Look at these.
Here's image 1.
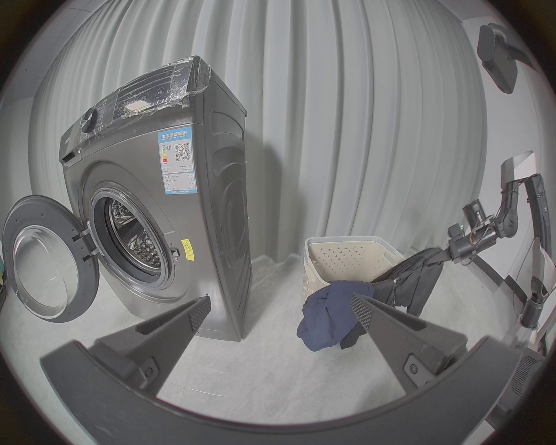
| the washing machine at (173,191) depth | 23.8 centimetres |
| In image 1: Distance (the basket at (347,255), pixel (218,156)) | 64.7 centimetres |
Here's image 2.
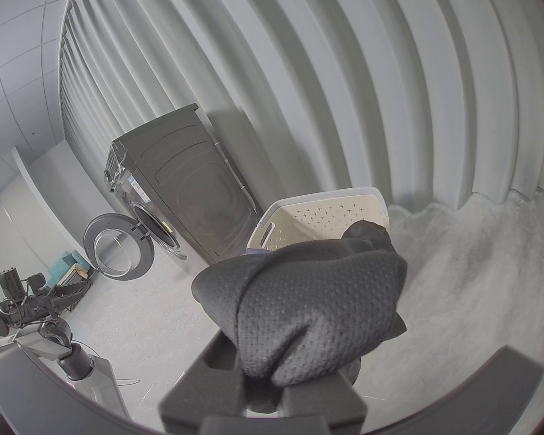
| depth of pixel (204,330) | 74.9 centimetres |
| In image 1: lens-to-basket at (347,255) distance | 65.3 centimetres |
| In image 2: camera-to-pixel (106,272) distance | 78.1 centimetres |
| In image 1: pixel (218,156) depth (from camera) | 29.8 centimetres |
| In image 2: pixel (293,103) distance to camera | 64.5 centimetres |
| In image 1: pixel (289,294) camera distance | 76.0 centimetres |
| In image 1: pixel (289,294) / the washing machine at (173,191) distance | 73.0 centimetres |
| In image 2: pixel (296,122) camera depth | 72.5 centimetres |
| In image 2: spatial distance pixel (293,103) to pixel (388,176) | 54.2 centimetres |
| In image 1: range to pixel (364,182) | 84.5 centimetres |
